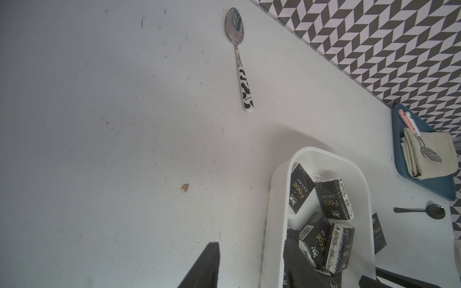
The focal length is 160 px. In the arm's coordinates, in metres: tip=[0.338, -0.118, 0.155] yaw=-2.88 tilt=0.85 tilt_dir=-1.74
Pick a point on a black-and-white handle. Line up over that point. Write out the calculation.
Black-and-white handle: at (247, 98)
Going straight down, the gripper lands at: (194, 217)
Offset right in the picture: about 0.076 m
Offset up in the picture: about 0.180 m
Picture right, in the arm's axes = (cos(yaw), sin(yaw)) = (cos(-2.88), sin(-2.88)) = (-0.966, -0.259)
Picture up, in the arm's axes = (-sin(yaw), cos(yaw)) = (0.259, -0.966)
Move = offset right * picture right + offset up * picture up = 0.076 * (-0.966, -0.259) + 0.180 * (0.259, -0.966) = (-0.027, -0.194) m
Goal = tip + move = (0.338, -0.118) + (-0.027, -0.194) = (0.311, -0.312) m
Length of the move = sqrt((-0.027)^2 + (-0.194)^2) = 0.196 m
Lined up before moving (within 0.02 m)? 0.196 >= 0.02, so no
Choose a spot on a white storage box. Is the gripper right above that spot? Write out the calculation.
White storage box: at (324, 165)
Going straight down, the gripper lands at: (194, 217)
Offset right in the picture: about 0.212 m
Offset up in the picture: about 0.075 m
Picture right, in the arm's axes = (cos(yaw), sin(yaw)) = (cos(-2.88), sin(-2.88)) = (-0.966, -0.259)
Picture up, in the arm's axes = (-sin(yaw), cos(yaw)) = (0.259, -0.966)
Move = offset right * picture right + offset up * picture up = 0.212 * (-0.966, -0.259) + 0.075 * (0.259, -0.966) = (-0.185, -0.127) m
Goal = tip + move = (0.338, -0.118) + (-0.185, -0.127) = (0.153, -0.245) m
Length of the move = sqrt((-0.185)^2 + (-0.127)^2) = 0.224 m
Lined up (within 0.02 m)? 0.224 >= 0.02, so no
